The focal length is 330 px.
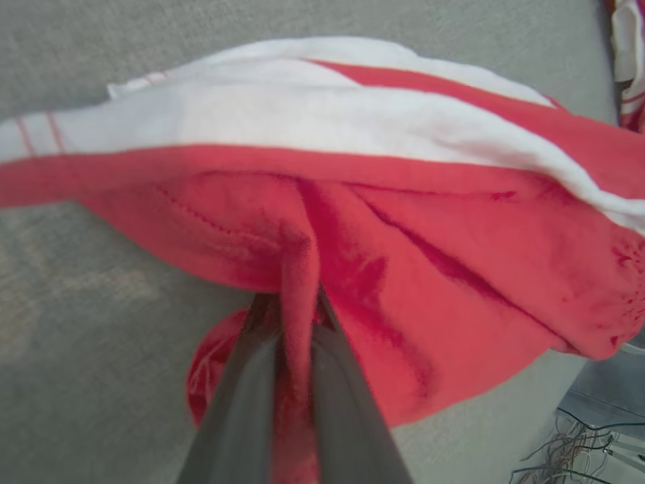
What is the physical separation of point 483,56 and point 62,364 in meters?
0.259

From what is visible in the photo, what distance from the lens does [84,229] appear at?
0.094 m

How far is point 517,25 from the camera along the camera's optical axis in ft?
0.736

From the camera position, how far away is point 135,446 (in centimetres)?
10.3

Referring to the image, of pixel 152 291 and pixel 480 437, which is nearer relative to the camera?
pixel 152 291

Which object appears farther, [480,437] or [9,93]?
[480,437]

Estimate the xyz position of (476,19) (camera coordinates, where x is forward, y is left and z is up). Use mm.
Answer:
(202, -91, 133)

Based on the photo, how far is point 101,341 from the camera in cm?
9.7

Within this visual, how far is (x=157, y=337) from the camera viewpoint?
0.106 metres

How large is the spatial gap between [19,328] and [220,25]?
0.118m

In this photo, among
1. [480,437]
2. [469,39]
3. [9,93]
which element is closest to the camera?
[9,93]

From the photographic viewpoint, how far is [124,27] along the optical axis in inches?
3.89

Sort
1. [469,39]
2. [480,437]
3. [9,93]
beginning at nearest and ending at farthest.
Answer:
[9,93], [469,39], [480,437]

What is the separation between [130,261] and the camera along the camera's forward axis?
0.101 metres

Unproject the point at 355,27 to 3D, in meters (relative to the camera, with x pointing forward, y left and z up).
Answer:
(0.150, -0.015, 0.096)

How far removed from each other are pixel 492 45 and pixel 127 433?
0.276 m

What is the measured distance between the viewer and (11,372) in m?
0.084

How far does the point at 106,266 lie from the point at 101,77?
5.8cm

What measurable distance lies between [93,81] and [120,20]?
22mm

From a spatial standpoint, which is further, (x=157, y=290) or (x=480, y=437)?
(x=480, y=437)

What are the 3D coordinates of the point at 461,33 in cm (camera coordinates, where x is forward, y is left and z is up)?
(19.5, -7.9, 11.9)

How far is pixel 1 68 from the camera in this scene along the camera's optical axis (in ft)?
0.268

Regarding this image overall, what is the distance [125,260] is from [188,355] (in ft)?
0.130
